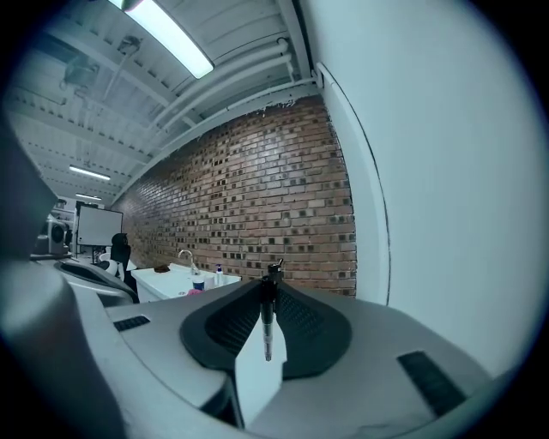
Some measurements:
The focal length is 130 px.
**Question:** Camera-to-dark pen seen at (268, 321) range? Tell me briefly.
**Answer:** The dark pen seen at (268, 321) sits about 11.9cm away.

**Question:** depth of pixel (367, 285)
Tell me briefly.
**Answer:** Depth: 52.2cm.

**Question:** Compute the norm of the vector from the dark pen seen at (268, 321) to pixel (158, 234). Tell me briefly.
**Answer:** 209.3cm or so.

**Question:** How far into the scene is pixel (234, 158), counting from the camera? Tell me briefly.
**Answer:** Maybe 114.8cm.

